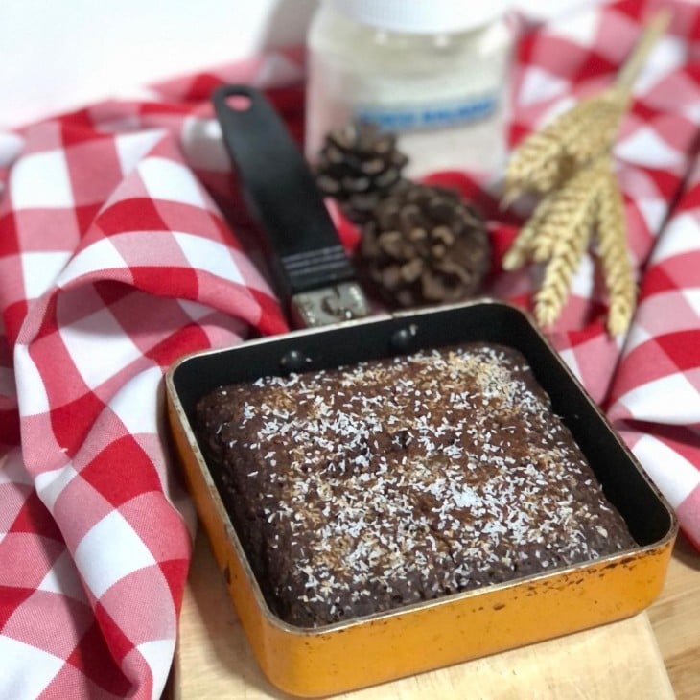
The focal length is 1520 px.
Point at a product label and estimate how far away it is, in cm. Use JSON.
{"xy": [429, 113], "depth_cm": 71.1}
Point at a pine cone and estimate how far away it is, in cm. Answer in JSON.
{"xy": [425, 247], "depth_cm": 66.8}
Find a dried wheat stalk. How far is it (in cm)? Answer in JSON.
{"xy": [577, 196], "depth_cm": 67.5}
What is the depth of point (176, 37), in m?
0.74
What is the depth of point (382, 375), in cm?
59.8
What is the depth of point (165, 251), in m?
0.62
